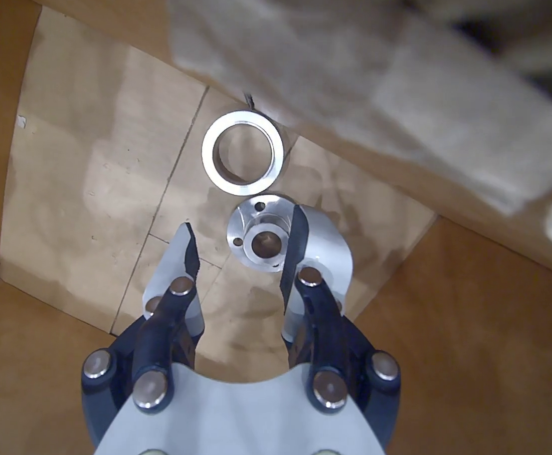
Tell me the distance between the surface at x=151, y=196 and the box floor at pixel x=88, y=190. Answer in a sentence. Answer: The segment joining the surface at x=151, y=196 and the box floor at pixel x=88, y=190 has a length of 4.6 cm.
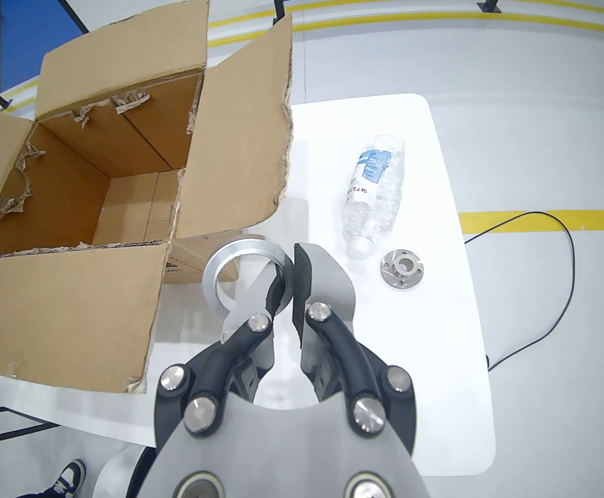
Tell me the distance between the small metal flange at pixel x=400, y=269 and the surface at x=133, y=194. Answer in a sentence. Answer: The segment joining the small metal flange at pixel x=400, y=269 and the surface at x=133, y=194 has a length of 49.2 cm.
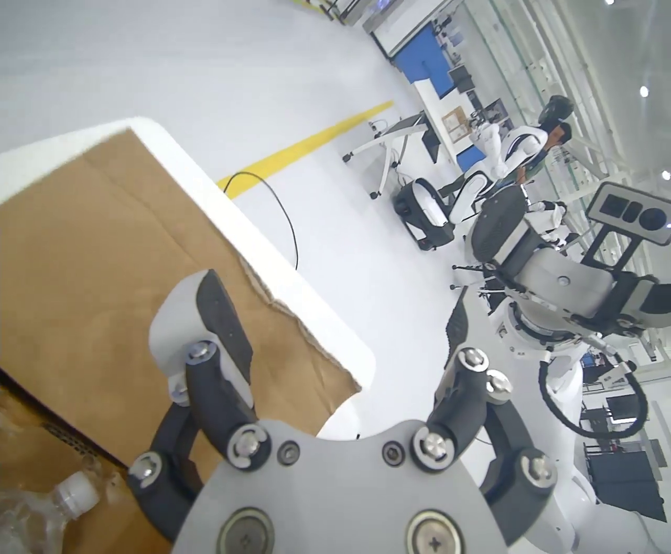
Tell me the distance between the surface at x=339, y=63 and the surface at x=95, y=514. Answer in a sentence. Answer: The segment joining the surface at x=339, y=63 and the surface at x=95, y=514 has a length of 399.3 cm.
